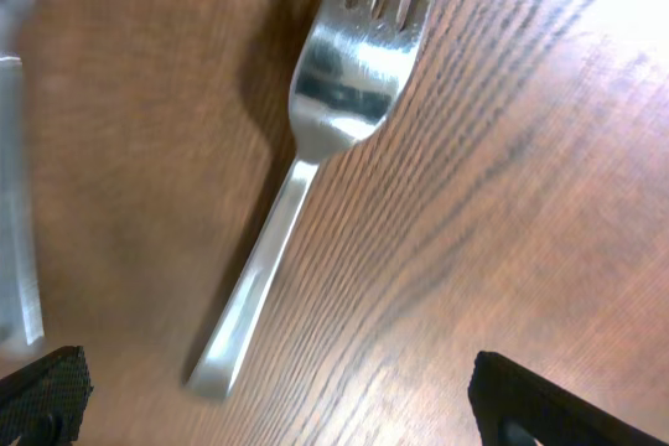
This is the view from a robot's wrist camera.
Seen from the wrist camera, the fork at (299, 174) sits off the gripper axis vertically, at 3.2cm up.
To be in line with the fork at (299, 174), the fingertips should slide 0.7cm right.
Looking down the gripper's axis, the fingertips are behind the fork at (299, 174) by 5.0cm.
